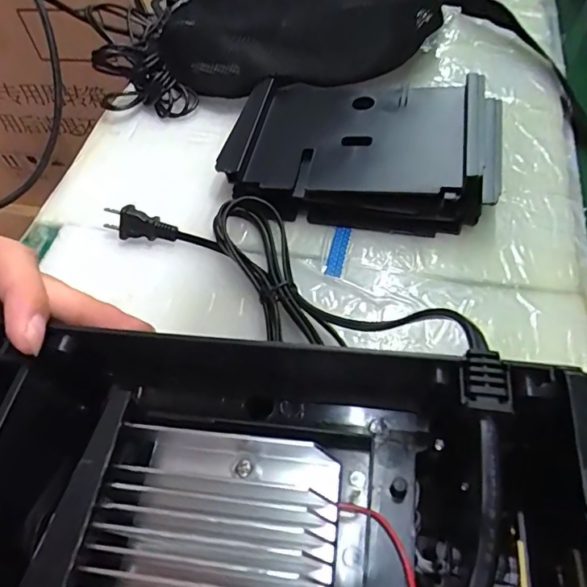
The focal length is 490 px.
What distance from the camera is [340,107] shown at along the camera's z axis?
418mm

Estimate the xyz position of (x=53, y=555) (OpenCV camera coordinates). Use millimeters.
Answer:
(-71, 78, 144)

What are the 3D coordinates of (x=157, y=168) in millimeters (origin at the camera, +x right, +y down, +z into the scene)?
(-128, -118, 460)

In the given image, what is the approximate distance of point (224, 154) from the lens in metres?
0.382

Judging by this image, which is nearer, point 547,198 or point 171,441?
point 171,441

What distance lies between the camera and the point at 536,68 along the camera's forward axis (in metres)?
0.439

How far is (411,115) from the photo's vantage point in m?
0.389

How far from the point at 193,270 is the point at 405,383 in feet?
0.826

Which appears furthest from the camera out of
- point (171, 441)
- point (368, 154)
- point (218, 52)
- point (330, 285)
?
point (218, 52)

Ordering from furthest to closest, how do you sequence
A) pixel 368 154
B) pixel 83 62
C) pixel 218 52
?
pixel 83 62
pixel 218 52
pixel 368 154

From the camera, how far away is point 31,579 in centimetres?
13.8

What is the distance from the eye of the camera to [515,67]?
454 millimetres

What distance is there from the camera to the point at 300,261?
0.357 metres

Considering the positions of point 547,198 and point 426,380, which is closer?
point 426,380

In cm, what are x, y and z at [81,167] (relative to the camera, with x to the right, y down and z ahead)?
(-21.1, -12.6, 48.5)

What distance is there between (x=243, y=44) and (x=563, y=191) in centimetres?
29.8

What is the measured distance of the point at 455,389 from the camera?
0.502ft

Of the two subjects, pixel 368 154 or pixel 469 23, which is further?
pixel 469 23

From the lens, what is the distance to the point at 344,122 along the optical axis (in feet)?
1.343

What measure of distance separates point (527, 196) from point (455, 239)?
0.071m

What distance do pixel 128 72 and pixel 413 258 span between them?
34.0cm

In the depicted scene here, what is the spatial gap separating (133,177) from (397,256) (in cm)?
27.0

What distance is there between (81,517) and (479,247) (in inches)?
11.71
